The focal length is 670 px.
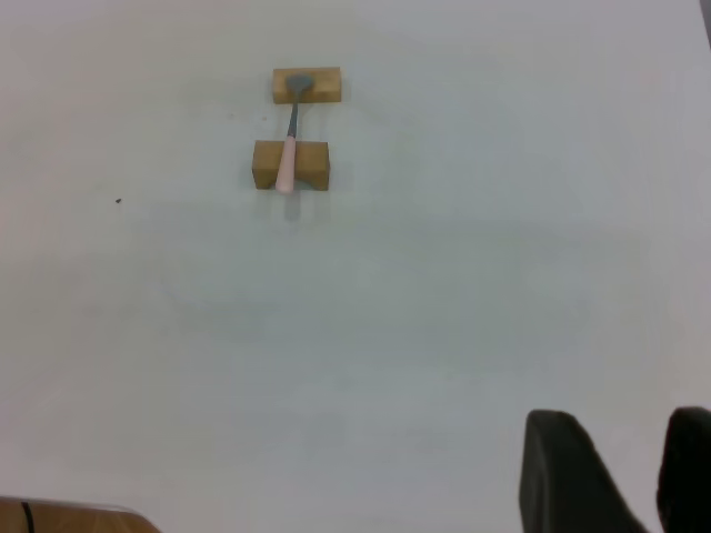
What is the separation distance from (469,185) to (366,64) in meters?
0.162

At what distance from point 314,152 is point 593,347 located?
26.3 centimetres

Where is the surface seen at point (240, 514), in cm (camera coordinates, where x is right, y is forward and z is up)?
(-7.1, 44.2, -15.8)

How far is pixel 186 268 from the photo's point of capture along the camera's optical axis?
1.738 feet

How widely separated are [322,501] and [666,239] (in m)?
0.339

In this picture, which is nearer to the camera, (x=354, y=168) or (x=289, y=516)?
(x=289, y=516)

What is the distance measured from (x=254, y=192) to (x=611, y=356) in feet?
1.007

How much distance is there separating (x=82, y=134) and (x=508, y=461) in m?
0.439

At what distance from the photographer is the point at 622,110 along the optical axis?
61.1 cm

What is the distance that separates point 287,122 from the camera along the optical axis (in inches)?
23.72

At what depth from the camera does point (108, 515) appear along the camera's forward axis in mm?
441

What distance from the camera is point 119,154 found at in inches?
22.89

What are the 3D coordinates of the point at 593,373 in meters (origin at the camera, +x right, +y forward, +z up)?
(0.176, 0.491, -0.073)

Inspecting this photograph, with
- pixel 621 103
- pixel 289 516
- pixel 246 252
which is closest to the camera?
pixel 289 516

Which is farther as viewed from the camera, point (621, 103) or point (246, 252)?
point (621, 103)

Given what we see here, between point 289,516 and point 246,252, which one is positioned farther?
point 246,252

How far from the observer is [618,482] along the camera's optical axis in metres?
0.454

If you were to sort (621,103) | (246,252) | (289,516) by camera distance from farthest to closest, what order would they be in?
(621,103) > (246,252) > (289,516)

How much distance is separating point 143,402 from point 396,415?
177 millimetres

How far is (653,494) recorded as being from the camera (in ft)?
1.480

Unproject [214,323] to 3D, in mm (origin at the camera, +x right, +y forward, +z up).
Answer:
(-101, 507, -39)

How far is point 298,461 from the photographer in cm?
45.8

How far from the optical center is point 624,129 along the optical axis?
60.1 cm
